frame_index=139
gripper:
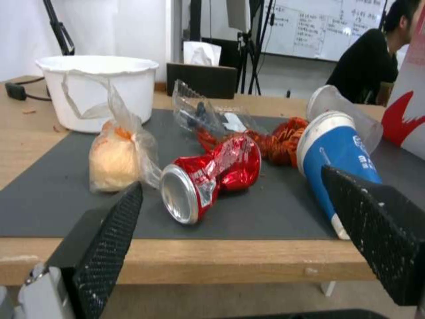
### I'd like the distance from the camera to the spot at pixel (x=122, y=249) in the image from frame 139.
Maybe 9.4 cm.

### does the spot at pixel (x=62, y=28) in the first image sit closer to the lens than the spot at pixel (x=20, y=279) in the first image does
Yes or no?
no

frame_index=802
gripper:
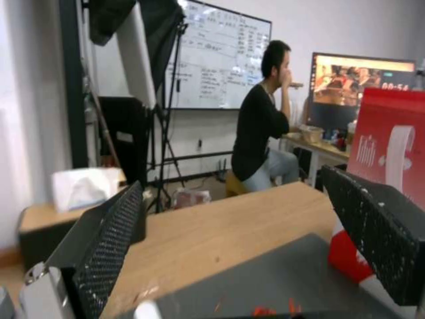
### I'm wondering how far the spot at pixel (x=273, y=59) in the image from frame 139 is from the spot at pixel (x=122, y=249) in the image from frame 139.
290.4 cm or so.

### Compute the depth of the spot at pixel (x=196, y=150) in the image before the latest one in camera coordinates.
39.5 cm or so.

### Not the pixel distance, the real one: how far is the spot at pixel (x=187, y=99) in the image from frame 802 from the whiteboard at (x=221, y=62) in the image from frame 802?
Best guess: 52.2 cm.

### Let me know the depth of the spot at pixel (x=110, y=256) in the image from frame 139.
The depth is 8.5 cm.

